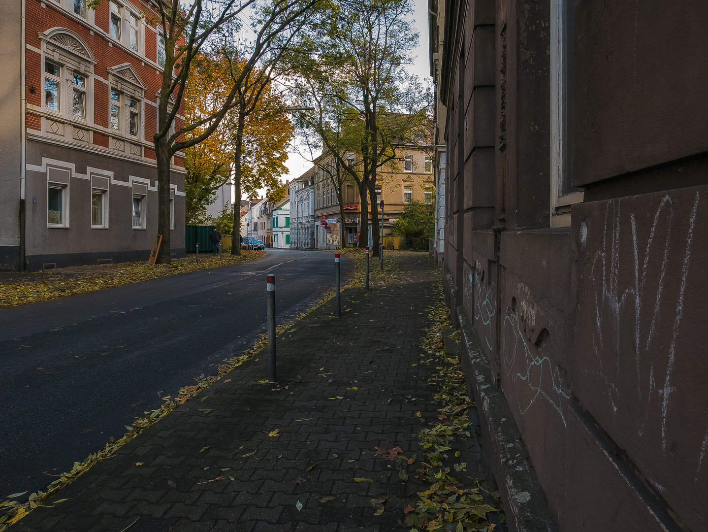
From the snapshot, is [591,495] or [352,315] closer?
[591,495]

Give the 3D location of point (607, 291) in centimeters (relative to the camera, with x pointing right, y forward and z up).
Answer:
(66, 134, -7)

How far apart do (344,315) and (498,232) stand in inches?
230

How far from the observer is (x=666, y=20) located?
101 centimetres

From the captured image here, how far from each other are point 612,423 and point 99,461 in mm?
3400

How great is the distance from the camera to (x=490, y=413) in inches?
128

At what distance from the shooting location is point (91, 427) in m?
4.25

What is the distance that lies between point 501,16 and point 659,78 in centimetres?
335

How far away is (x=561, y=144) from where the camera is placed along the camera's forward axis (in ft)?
9.17

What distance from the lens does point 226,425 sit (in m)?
4.12

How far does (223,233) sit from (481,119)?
1607 inches

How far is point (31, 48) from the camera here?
17.7 meters

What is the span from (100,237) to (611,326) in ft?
75.9

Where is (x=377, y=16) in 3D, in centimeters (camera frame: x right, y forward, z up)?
(127, 2748, 1330)

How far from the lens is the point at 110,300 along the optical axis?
11.3 m

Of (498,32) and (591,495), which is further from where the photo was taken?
(498,32)

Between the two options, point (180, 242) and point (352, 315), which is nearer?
point (352, 315)

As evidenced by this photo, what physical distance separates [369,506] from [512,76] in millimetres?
2796

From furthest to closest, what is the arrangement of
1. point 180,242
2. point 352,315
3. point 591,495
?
point 180,242
point 352,315
point 591,495

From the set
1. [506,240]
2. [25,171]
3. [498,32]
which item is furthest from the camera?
[25,171]

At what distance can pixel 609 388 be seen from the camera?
131 cm

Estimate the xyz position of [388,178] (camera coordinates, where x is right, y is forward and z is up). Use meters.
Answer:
(3.74, 56.31, 9.55)

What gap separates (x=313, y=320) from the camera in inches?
351
